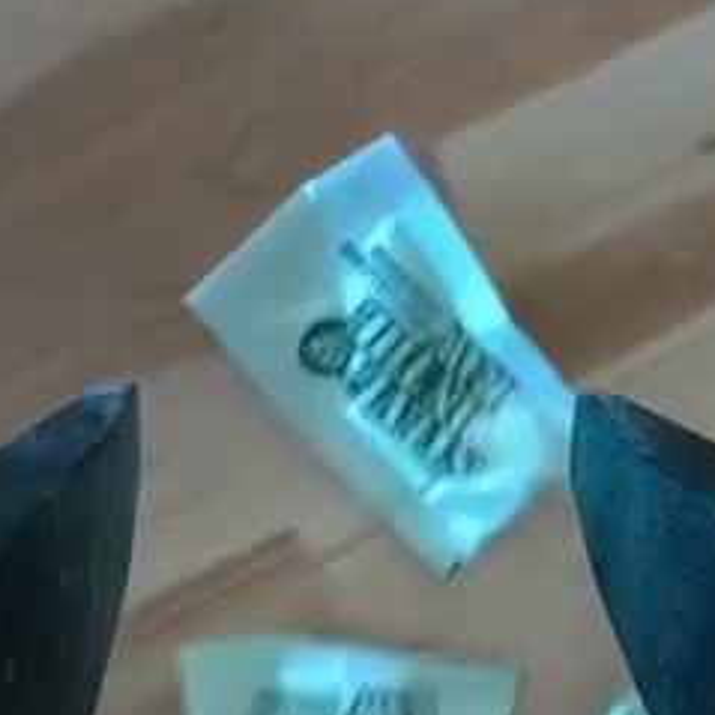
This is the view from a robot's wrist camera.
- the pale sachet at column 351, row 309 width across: 3cm
